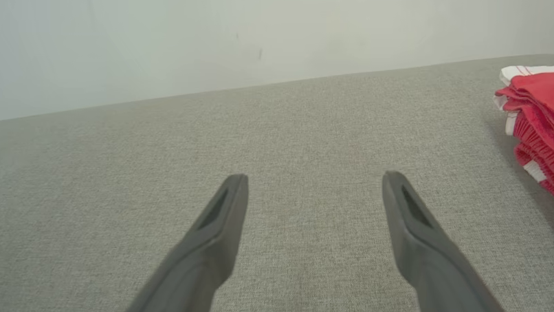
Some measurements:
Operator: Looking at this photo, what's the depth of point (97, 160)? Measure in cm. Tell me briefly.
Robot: It's about 35.1cm away.
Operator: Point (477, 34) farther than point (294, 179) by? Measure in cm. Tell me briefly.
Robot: By about 28.9cm.
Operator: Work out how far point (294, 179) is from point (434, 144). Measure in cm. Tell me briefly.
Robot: It comes to 12.1cm.
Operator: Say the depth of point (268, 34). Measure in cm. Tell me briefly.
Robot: 61.5cm.
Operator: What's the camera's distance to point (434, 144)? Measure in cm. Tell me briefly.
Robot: 26.8cm from the camera.
